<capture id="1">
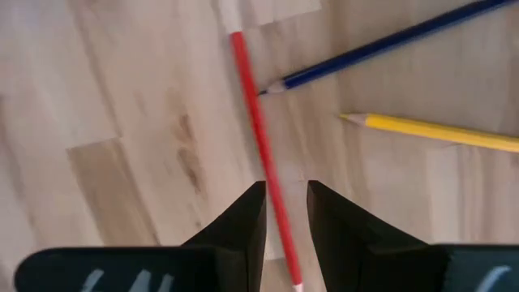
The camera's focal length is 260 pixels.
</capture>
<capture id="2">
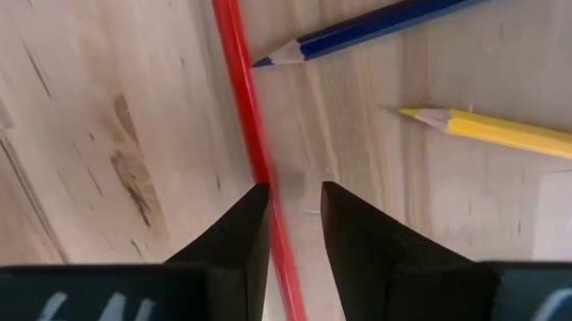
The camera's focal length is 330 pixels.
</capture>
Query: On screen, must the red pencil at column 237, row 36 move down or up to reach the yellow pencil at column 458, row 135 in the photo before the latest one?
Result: down
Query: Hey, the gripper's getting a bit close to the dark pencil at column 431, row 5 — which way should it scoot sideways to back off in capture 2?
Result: left
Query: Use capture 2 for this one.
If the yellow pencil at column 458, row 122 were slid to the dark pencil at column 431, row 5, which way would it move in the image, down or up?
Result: up
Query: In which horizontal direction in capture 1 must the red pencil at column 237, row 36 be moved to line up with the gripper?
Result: right
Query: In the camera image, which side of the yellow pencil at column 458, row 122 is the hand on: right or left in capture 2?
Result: left
